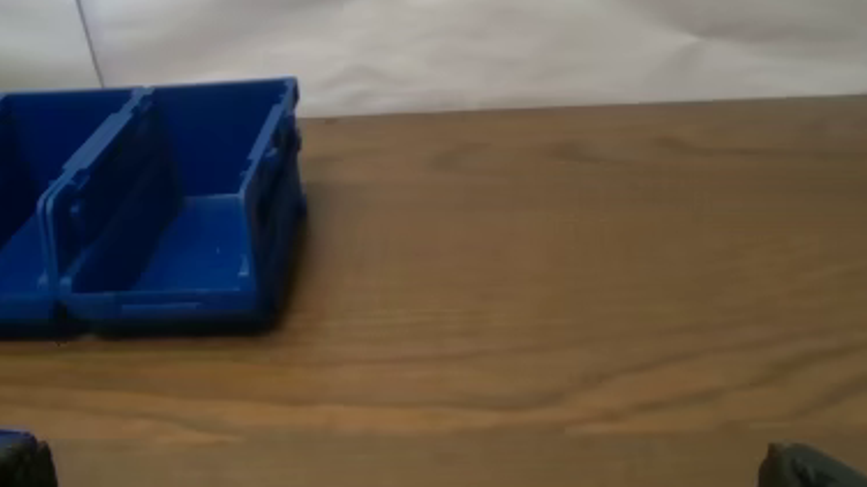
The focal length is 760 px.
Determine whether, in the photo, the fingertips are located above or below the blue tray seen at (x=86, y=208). Below.
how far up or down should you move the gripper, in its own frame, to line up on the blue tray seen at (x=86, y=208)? 0.102 m down.
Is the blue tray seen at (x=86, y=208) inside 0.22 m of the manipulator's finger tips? No.
